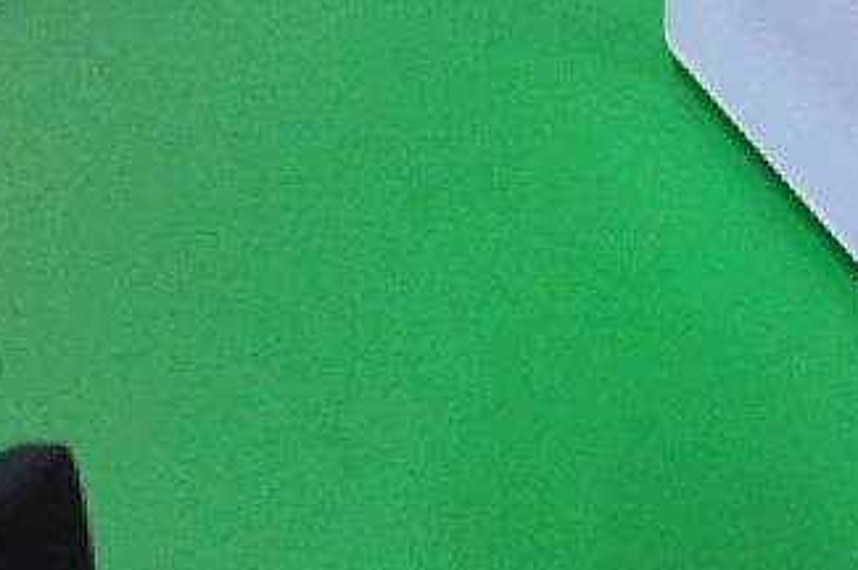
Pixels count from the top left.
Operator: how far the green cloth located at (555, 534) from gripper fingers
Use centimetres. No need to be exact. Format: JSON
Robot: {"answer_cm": 31}
